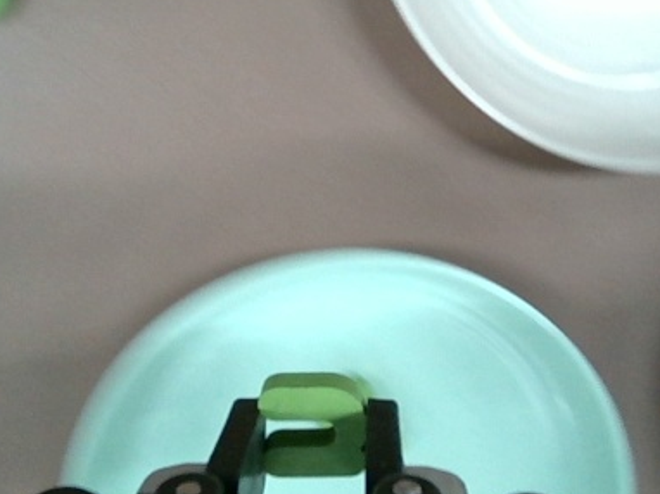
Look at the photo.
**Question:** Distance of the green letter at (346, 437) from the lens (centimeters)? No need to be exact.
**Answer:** The green letter at (346, 437) sits about 15cm away.

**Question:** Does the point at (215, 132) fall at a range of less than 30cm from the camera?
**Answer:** Yes.

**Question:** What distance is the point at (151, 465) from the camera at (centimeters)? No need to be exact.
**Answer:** Somewhere near 24cm.

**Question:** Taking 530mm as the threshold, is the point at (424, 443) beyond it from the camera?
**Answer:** No.

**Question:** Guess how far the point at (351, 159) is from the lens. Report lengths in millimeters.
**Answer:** The camera is 239mm from the point at (351, 159).

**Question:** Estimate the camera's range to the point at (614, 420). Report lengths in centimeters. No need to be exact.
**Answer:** About 24cm from the camera.

